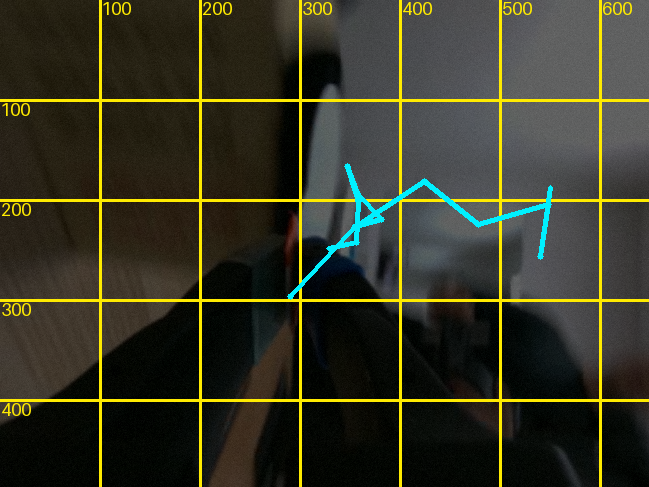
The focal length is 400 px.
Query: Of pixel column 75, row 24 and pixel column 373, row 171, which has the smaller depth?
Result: pixel column 75, row 24
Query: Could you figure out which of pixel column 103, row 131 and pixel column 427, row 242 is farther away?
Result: pixel column 427, row 242
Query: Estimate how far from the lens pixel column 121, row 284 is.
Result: ~22.6 centimetres
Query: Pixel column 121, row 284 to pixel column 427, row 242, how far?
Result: ~233.9 centimetres
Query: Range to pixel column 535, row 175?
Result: ~218.0 centimetres
